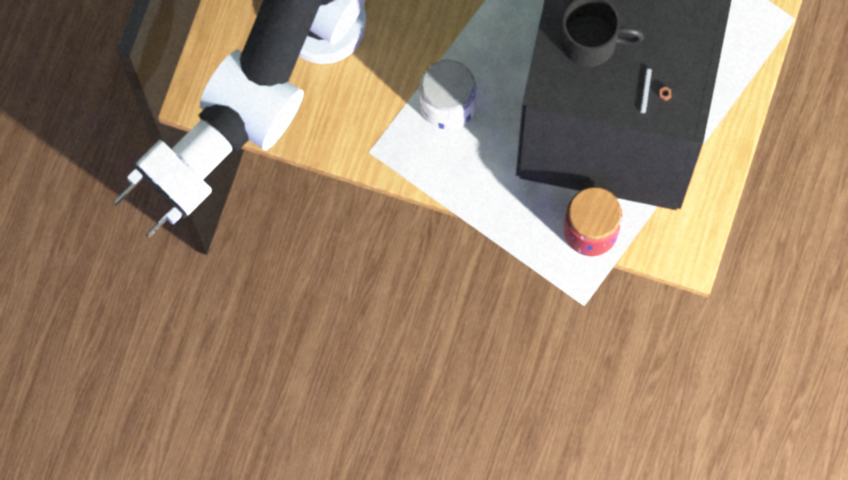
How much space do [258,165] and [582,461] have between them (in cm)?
83.0

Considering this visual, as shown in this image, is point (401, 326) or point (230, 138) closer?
point (230, 138)

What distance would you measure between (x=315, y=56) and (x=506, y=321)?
1039 mm

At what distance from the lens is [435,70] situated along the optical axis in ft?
13.926

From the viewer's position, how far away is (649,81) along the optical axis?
3.926 metres

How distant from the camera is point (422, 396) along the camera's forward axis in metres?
5.188

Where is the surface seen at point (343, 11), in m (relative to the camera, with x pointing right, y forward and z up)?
(-0.121, 4.194, 0.343)

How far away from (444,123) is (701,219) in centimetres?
42.3

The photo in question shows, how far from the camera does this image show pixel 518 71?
4358 mm

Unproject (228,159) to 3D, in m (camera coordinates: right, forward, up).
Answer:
(-0.360, 5.147, 0.148)

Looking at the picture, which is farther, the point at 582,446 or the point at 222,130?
the point at 582,446

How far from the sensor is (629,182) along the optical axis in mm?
4201

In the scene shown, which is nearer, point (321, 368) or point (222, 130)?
point (222, 130)

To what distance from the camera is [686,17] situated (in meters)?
3.951

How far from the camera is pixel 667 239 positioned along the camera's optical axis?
4296mm

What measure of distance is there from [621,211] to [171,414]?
1301mm

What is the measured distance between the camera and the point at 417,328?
5217mm
